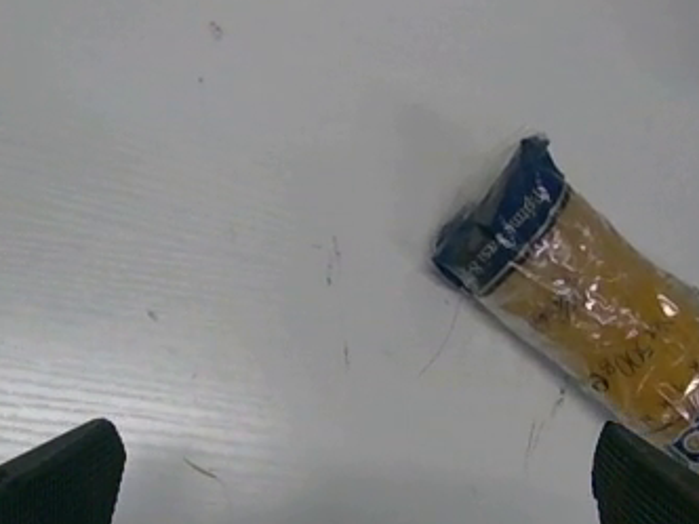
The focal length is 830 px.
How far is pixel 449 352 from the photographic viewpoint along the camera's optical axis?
0.325 m

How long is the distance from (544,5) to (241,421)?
8.92 inches

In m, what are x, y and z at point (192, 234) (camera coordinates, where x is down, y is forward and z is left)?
(-0.010, 0.314, 0.058)

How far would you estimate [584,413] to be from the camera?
1.089ft

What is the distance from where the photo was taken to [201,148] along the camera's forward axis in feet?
1.061

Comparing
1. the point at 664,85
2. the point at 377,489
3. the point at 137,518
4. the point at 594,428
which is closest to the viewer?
the point at 137,518

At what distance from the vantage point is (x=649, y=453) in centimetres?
11.9

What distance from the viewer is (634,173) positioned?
0.366 metres

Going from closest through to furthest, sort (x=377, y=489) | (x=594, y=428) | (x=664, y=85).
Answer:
1. (x=377, y=489)
2. (x=594, y=428)
3. (x=664, y=85)

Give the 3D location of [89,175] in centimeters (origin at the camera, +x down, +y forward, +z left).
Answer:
(-3.1, 31.1, 9.5)

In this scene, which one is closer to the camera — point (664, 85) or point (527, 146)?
point (527, 146)

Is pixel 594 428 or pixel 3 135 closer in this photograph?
pixel 3 135

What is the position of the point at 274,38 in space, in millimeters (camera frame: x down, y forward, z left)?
(-88, 342, 30)

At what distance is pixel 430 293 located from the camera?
330 millimetres

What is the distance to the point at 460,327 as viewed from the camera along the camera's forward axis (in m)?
0.329

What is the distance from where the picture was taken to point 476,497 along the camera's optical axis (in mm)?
313

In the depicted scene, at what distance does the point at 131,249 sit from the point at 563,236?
0.156 metres

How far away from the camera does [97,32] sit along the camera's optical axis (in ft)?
1.069

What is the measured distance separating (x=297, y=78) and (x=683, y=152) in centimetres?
17.7

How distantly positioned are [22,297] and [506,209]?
6.81 inches

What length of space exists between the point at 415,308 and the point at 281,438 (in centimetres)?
7.4

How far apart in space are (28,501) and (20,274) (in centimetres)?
19.9

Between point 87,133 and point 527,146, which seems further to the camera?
point 87,133
